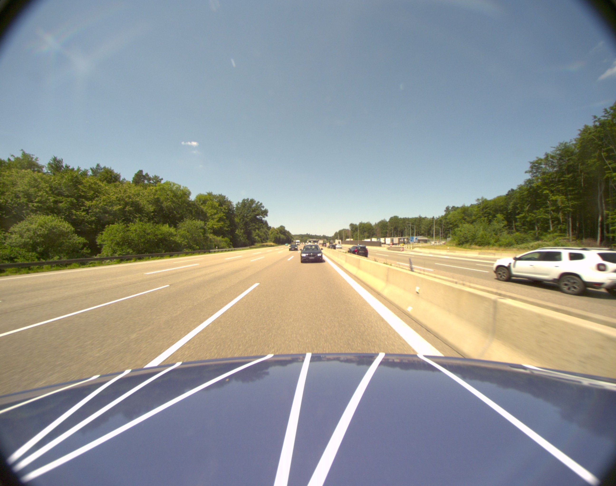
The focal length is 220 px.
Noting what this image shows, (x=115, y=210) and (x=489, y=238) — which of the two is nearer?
(x=115, y=210)

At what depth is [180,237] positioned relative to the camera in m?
42.7

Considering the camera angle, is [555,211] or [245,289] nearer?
[245,289]

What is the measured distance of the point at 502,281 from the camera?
10799 millimetres

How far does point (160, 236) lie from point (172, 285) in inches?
1252

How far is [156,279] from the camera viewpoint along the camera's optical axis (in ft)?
36.2

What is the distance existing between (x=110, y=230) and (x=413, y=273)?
38.4 metres

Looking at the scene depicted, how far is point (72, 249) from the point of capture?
2293 centimetres

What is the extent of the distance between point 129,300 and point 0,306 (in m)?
3.66

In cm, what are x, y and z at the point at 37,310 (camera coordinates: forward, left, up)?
(609, 764, -182)

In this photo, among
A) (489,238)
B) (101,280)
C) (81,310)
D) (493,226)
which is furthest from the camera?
(493,226)

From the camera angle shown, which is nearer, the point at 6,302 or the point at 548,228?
the point at 6,302

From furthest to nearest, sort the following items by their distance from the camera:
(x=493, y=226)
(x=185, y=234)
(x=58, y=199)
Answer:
1. (x=493, y=226)
2. (x=185, y=234)
3. (x=58, y=199)

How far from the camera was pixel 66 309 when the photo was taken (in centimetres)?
604

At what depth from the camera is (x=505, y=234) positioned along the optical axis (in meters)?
60.9

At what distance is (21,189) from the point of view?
2743 centimetres

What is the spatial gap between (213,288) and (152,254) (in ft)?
80.0

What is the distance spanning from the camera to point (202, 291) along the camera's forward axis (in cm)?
805

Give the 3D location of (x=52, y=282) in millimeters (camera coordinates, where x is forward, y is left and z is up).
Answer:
(11224, 13304, -1910)

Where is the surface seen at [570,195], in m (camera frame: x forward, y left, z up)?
(59.89, -72.24, 13.83)

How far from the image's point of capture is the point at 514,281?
10.9m

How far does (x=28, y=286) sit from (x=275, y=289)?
1206cm

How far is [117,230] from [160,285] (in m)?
27.7
